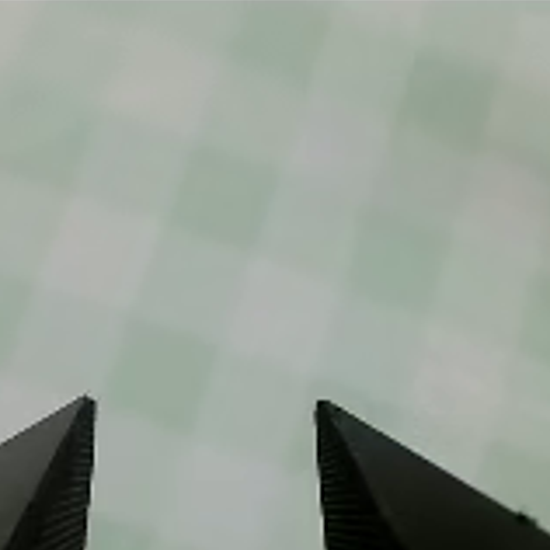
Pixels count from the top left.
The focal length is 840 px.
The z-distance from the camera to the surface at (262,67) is 35.3 cm.
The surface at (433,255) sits 35.3 cm from the camera.
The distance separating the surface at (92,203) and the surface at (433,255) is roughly 14.2 cm.
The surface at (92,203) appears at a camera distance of 33.1 cm.
